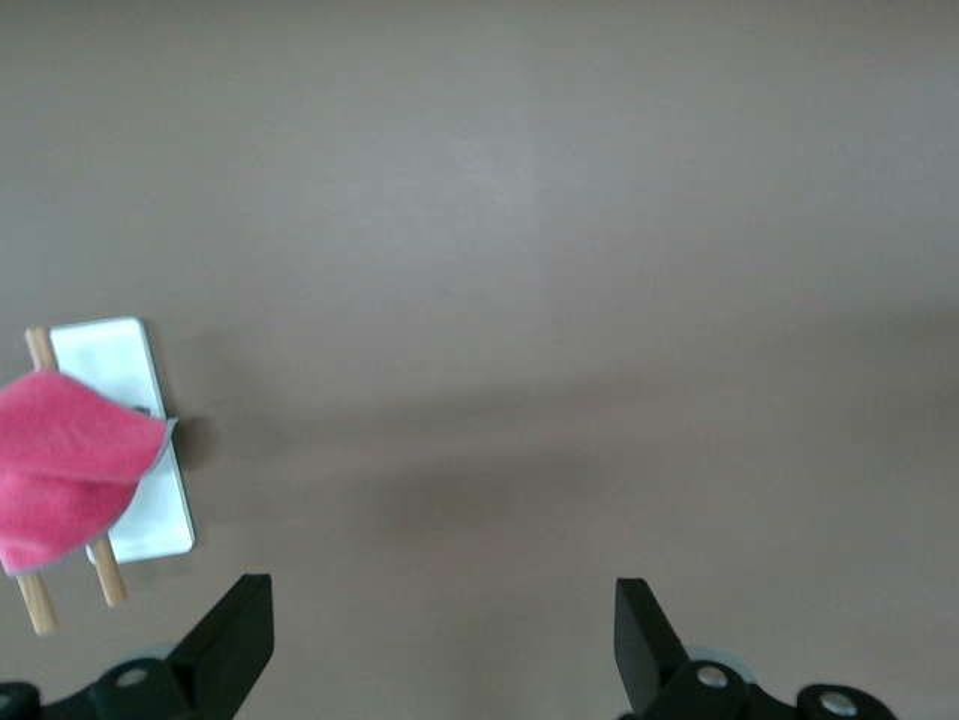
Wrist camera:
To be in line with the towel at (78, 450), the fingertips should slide 31.3 cm left.
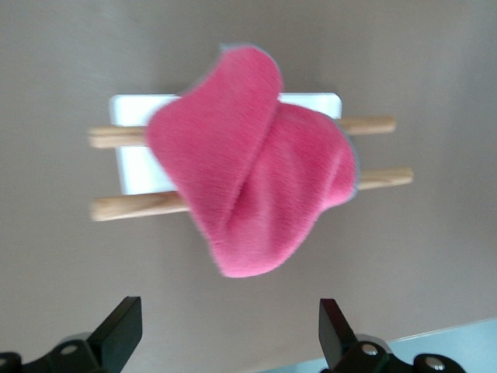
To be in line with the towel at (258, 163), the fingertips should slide 1.4 cm right.
